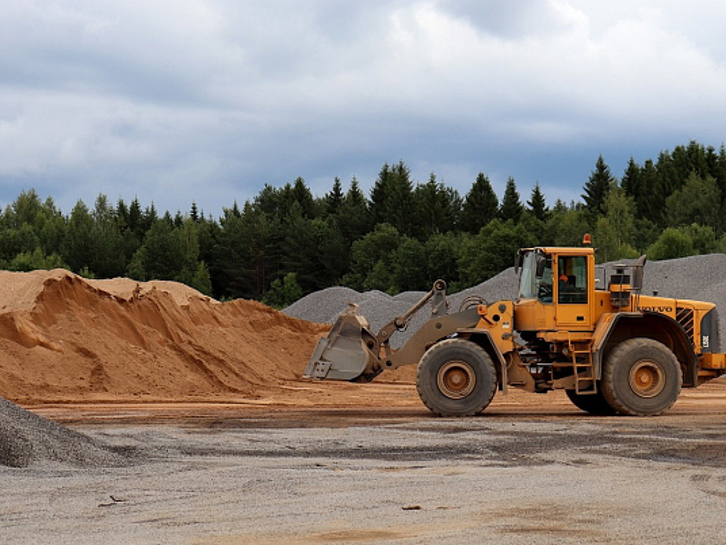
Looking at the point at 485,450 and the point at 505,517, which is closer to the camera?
the point at 505,517

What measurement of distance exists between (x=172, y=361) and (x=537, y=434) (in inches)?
522

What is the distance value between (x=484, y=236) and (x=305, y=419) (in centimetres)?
5805

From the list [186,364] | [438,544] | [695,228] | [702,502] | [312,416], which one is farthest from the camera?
[695,228]

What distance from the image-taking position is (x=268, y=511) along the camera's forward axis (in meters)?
9.09

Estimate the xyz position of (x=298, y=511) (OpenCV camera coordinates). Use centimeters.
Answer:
(-55, 204, 910)

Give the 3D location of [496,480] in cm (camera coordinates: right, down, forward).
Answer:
(137, 213, 1096)

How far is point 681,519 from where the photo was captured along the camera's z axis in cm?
881

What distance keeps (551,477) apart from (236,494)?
343cm

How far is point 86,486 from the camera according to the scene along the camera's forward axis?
10.6 m

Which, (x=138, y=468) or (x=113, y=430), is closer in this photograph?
(x=138, y=468)

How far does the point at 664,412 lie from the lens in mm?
18675

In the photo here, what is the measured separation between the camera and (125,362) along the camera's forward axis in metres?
25.5

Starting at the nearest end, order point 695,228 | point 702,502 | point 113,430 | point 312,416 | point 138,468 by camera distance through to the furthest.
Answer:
point 702,502 < point 138,468 < point 113,430 < point 312,416 < point 695,228

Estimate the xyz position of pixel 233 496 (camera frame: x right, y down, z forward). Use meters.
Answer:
(-1.19, 2.06, 9.81)

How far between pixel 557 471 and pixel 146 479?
448 centimetres

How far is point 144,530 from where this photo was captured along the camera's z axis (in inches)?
328

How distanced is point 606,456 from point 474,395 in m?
4.47

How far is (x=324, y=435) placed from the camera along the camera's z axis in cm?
1564

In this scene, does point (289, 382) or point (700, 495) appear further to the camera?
point (289, 382)

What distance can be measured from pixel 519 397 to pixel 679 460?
1094 centimetres

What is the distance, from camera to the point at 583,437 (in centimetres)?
1539

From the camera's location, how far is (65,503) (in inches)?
380
